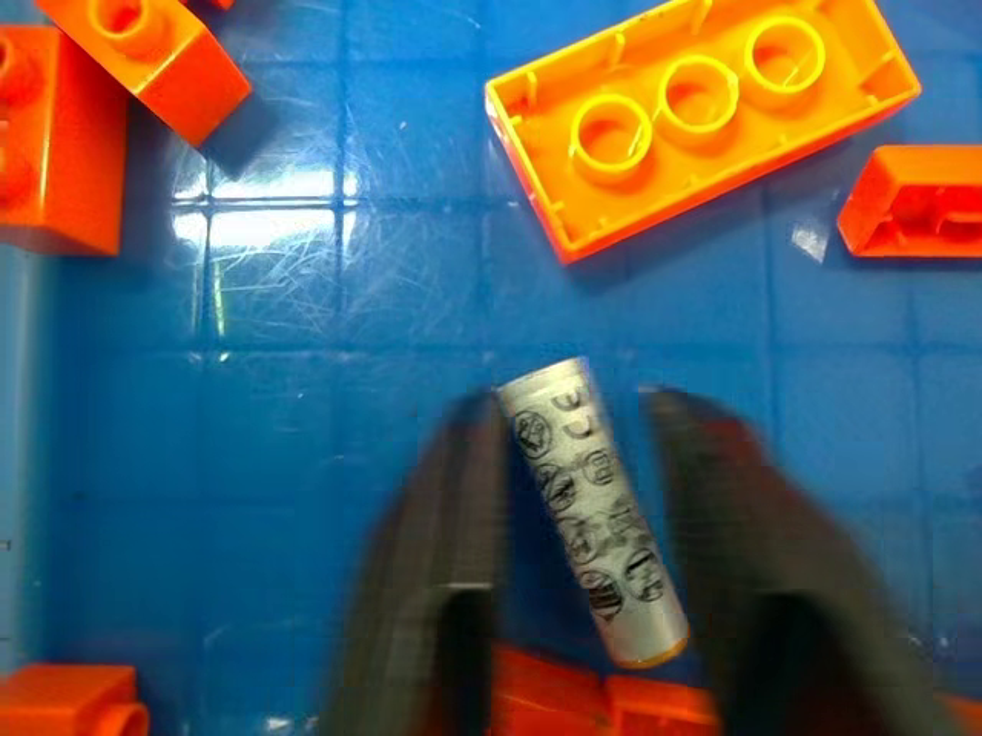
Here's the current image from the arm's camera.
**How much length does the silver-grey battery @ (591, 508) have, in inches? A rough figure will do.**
2 in

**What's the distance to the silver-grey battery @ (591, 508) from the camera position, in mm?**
99 mm

